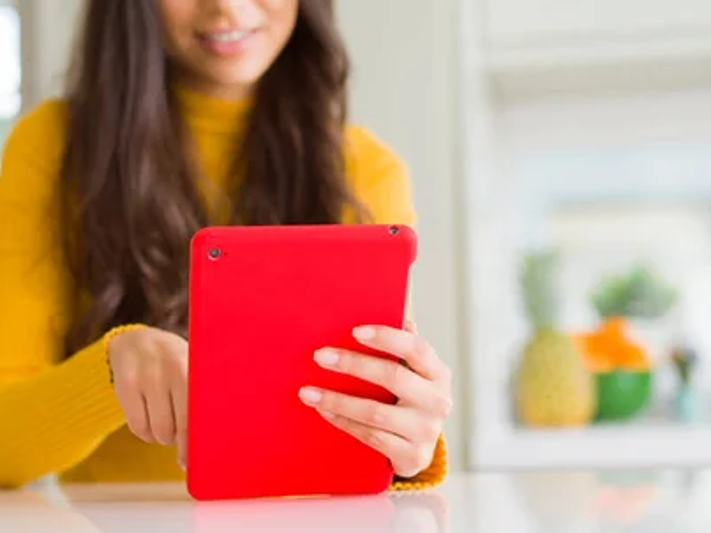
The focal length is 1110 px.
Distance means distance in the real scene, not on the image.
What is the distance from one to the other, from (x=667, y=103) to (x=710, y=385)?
2.30 feet

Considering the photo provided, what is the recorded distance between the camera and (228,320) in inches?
32.1

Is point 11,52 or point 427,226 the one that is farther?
point 11,52

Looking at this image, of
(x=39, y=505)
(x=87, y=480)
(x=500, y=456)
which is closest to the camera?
(x=39, y=505)

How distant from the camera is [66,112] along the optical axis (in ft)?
4.84

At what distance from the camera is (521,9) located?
95.5 inches

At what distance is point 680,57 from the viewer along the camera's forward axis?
241cm

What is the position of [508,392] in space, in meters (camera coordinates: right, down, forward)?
(0.36, 0.29, 2.60)

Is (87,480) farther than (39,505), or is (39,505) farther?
(87,480)

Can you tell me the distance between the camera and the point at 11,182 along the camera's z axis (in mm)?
1378

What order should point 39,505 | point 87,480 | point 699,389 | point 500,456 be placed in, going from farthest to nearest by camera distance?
point 699,389
point 500,456
point 87,480
point 39,505

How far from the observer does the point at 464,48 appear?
2413 millimetres

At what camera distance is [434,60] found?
2424mm

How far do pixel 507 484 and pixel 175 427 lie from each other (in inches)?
12.5

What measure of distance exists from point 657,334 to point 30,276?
6.02 feet

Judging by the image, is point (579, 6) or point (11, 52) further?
point (11, 52)

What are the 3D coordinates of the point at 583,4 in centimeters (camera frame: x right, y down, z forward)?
(49, -57, 241)

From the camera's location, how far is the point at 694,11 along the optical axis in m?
2.39

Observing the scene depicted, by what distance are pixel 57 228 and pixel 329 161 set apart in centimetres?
36

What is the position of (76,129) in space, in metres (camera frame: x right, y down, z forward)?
(-0.36, -0.18, 1.45)

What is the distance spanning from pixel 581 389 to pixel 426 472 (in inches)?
58.0

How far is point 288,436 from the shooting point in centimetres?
86

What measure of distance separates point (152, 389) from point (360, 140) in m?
0.72
